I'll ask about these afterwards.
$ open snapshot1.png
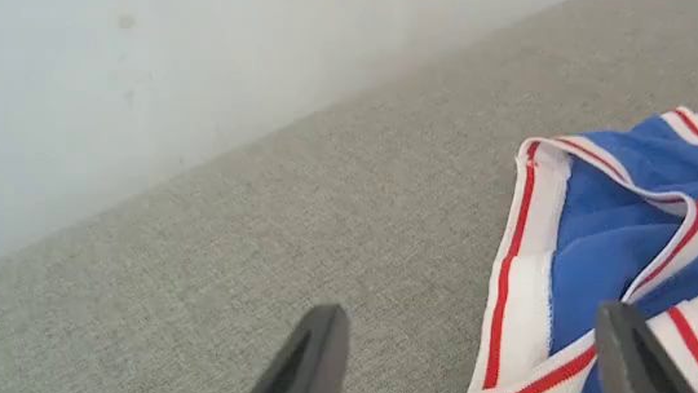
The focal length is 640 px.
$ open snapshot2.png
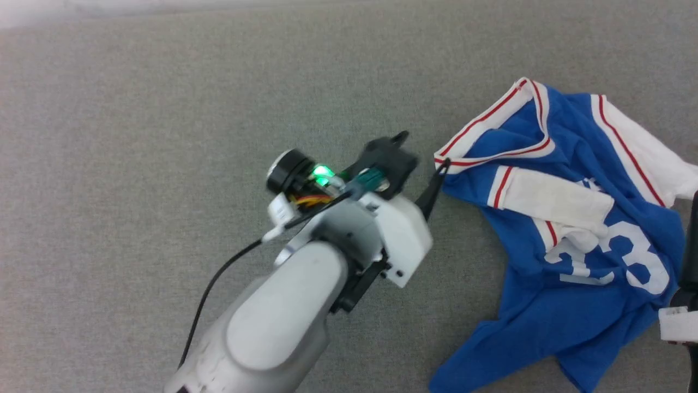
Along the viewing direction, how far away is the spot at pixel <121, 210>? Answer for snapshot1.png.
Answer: I'd estimate 37.8 cm.
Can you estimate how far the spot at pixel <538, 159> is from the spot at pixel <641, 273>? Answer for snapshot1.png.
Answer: Straight line: 9.5 cm.
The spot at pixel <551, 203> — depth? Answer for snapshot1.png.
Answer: Looks like 28.5 cm.
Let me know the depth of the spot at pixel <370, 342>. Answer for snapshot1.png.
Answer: About 26.3 cm from the camera.
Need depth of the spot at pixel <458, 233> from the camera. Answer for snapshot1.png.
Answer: About 30.4 cm from the camera.
